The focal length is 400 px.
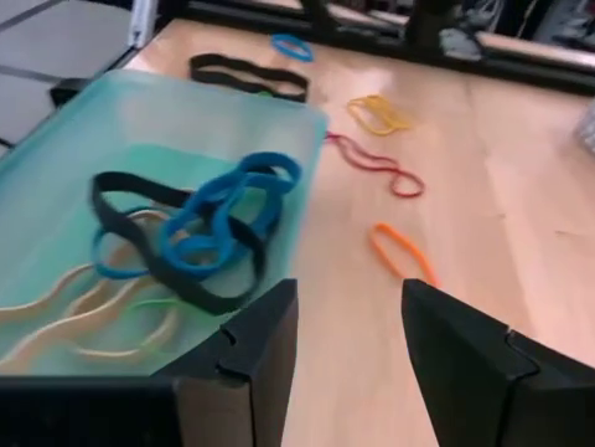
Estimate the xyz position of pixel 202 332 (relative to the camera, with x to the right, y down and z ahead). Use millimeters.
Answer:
(-59, 68, 252)

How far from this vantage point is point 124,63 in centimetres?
47.7

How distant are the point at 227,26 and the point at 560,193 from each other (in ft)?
1.58

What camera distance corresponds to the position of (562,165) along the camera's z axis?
0.43m

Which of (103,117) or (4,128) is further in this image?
(4,128)

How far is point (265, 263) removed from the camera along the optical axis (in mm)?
284

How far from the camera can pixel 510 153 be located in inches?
17.17

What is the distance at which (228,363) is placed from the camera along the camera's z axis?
0.204ft

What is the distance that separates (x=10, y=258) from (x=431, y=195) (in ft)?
1.10

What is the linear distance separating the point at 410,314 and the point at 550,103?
572 mm

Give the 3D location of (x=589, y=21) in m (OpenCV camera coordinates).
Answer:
(2.155, -1.486, 2.884)

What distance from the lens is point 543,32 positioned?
6.882 feet

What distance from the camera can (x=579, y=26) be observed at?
2.80 metres

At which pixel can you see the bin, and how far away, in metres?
(60, 160), 0.317 metres

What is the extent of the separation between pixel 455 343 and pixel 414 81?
522 millimetres

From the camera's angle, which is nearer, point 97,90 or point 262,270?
point 262,270

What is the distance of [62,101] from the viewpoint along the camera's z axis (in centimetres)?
41.0

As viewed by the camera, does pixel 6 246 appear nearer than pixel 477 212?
Yes
